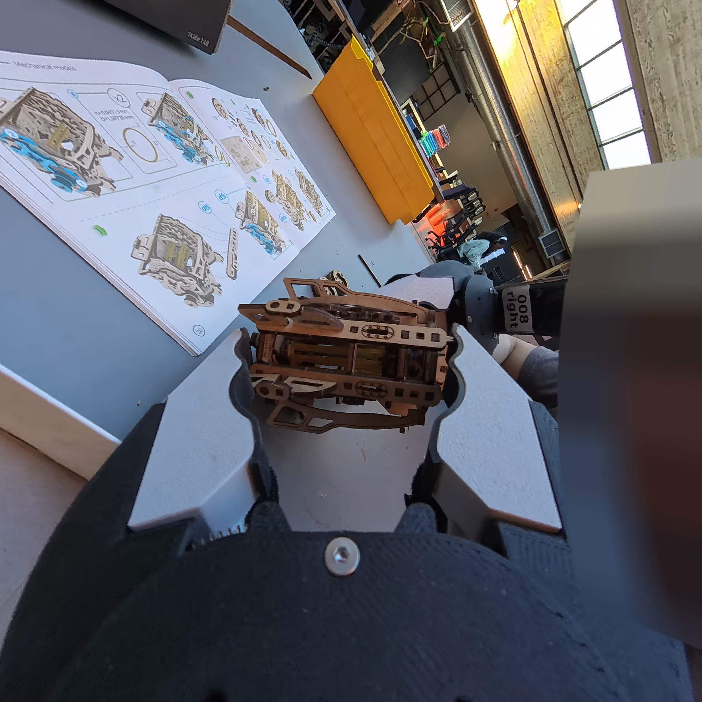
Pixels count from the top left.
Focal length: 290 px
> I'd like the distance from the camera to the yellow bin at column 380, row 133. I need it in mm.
529
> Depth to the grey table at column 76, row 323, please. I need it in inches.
4.3
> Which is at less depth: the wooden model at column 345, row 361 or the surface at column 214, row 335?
wooden model at column 345, row 361
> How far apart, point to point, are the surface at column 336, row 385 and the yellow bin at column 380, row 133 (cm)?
57.6
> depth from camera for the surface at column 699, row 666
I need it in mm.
210
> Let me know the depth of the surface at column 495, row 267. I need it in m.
4.483
